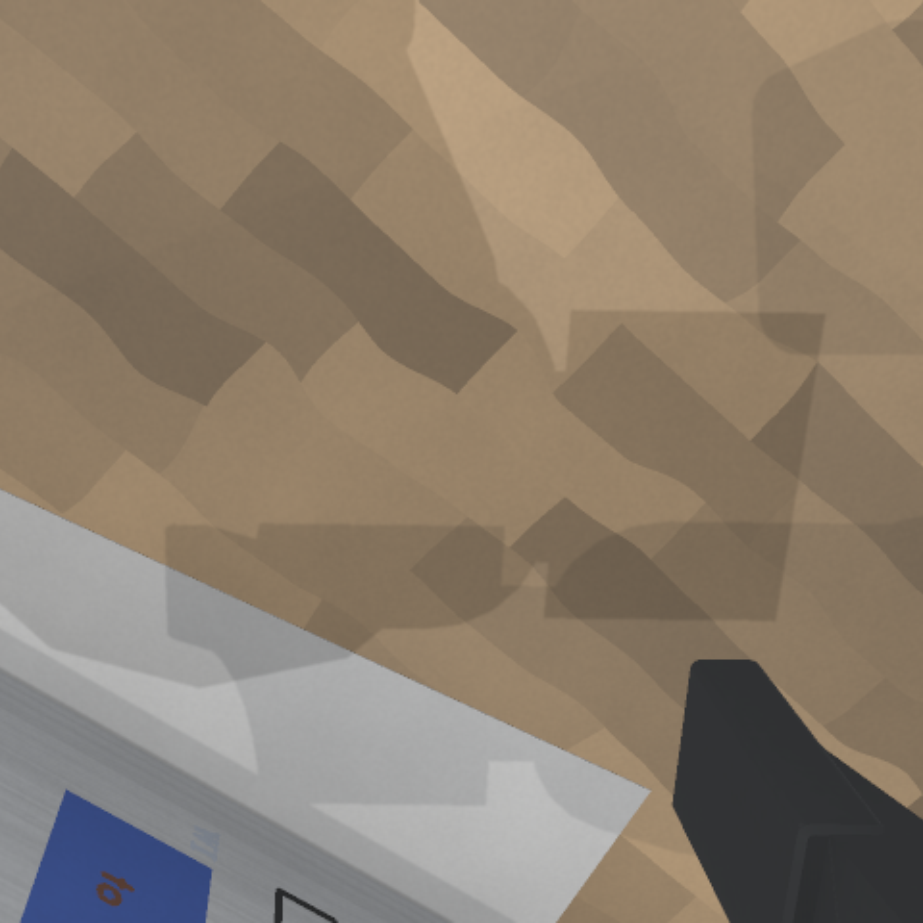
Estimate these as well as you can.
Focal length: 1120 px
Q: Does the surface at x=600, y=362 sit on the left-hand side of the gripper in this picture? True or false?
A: False.
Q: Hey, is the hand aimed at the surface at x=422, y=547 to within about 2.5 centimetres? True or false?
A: True.
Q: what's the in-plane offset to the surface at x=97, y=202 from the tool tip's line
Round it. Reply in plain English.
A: Approximately 3 centimetres to the left and 4 centimetres up.
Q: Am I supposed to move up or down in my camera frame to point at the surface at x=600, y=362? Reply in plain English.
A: Up, toward the surface at x=600, y=362.
